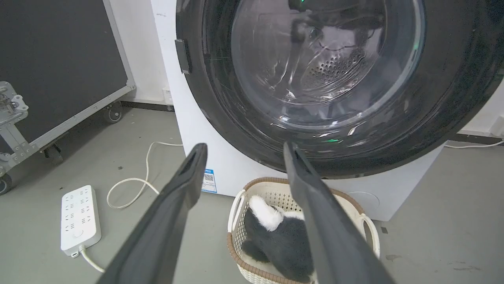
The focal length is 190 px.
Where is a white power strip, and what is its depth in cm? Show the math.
Pixel: (81, 231)
Endpoints: (61, 224), (98, 218)
Apparent size = √((98 - 61)² + (224 - 218)²) = 37 px
Actual size ≈ 11.2 cm
Distance from the camera = focal length × actual size / apparent size = 190 × 11.2 / 37 = 57.5 cm
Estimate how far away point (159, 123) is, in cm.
107.6
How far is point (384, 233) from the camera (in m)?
0.55
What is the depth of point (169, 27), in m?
0.36
